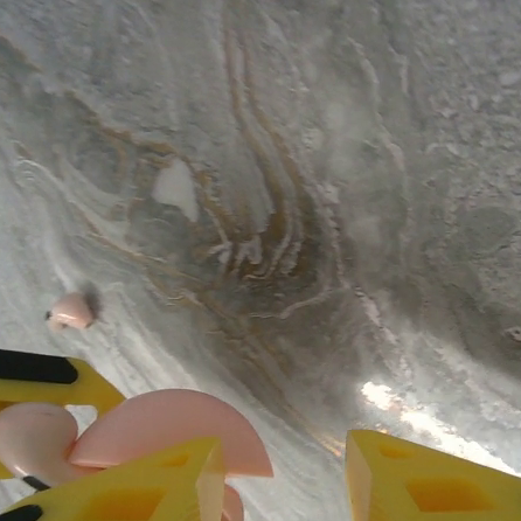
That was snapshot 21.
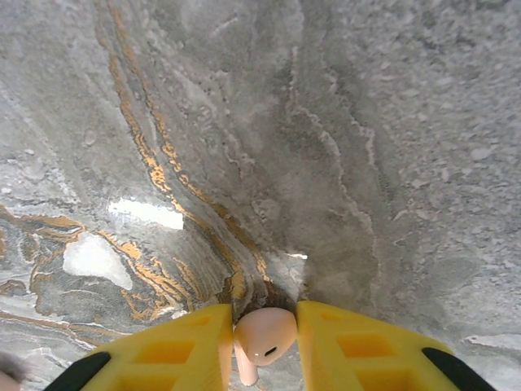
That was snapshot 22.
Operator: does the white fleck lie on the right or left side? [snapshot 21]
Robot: left
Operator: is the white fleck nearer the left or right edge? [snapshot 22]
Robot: left
